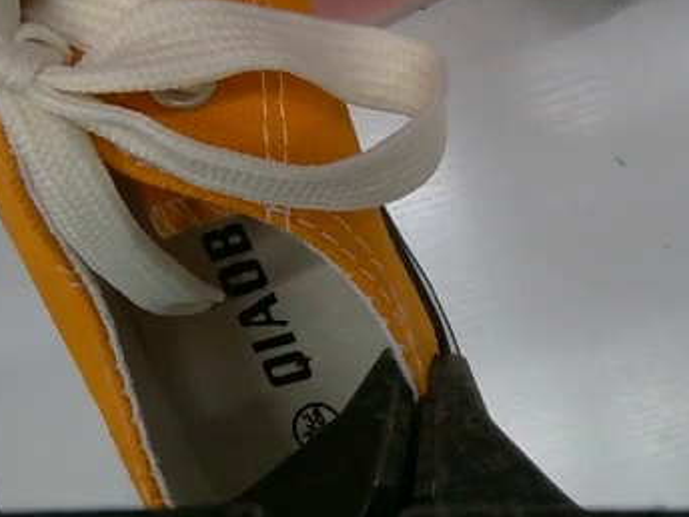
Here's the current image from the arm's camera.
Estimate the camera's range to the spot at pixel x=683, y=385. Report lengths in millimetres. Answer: 344 mm
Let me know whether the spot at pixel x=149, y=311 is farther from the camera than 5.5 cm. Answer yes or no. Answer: yes
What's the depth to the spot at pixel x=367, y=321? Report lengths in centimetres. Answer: 13.9 cm
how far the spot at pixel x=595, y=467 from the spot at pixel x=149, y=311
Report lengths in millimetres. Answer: 289 mm
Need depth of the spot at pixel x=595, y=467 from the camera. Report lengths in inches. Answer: 14.3 in
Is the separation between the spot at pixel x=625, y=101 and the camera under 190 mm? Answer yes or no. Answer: no
